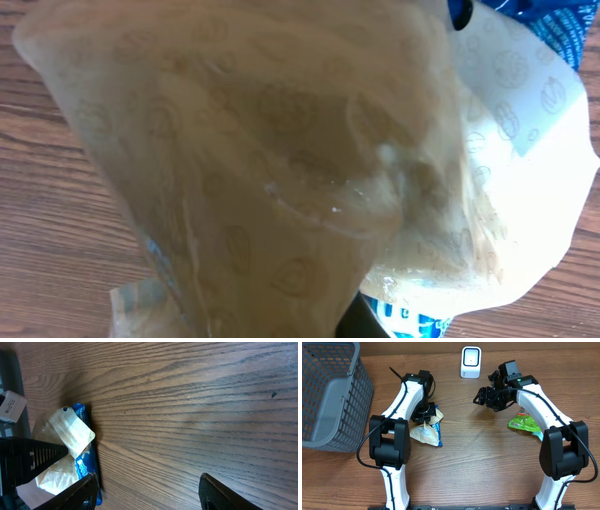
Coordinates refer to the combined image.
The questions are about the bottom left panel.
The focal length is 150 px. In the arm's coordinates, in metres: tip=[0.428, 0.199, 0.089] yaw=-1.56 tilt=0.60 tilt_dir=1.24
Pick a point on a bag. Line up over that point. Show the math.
Bag: pixel (70, 442)
Going straight down, the gripper lands at: (193, 439)
Error right in the image ≈ -0.198 m
Error up in the image ≈ -0.035 m
Image right, in the arm's axes = (cos(yaw), sin(yaw)) = (cos(-1.56), sin(-1.56)) = (0.011, -1.000)
Image up, in the arm's axes = (-sin(yaw), cos(yaw)) = (1.000, 0.011)
Move = error right × image right + error up × image up = -0.198 × (0.011, -1.000) + (-0.035) × (1.000, 0.011) = (-0.037, 0.198) m
Goal = tip + move = (0.428, 0.199) + (-0.037, 0.198) = (0.391, 0.397) m
Distance to move = √((-0.037)² + 0.198²) = 0.201 m
Lined up to begin with (within 0.02 m)? 0.201 ≥ 0.02, so no
